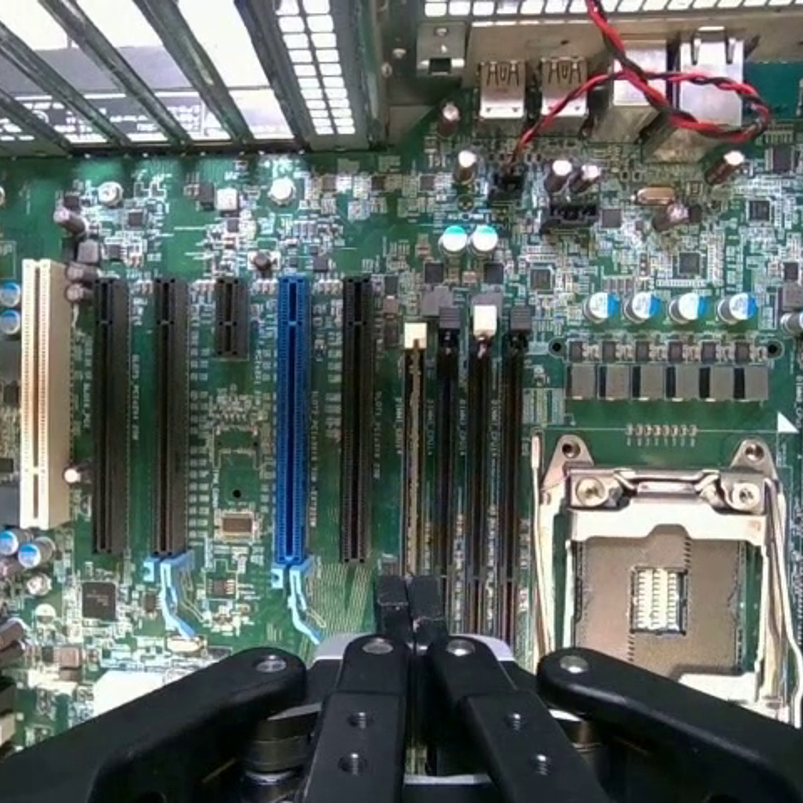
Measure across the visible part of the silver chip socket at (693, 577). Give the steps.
Real size ≈ 7.5 cm
Edge pixels: (539, 573), (785, 580)
Size in pixels = √((785 - 539)² + (580 - 573)²) = 246 px
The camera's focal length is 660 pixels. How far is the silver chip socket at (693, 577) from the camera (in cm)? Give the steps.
Distance = focal length · real size / size in pixels = 660 · 7.5 / 246 = 20.1 cm
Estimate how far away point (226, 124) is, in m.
0.197
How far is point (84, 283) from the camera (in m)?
0.213
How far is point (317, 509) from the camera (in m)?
0.214
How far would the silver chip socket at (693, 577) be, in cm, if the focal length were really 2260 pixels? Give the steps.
Distance = focal length · real size / size in pixels = 2260 · 7.5 / 246 = 68.9 cm
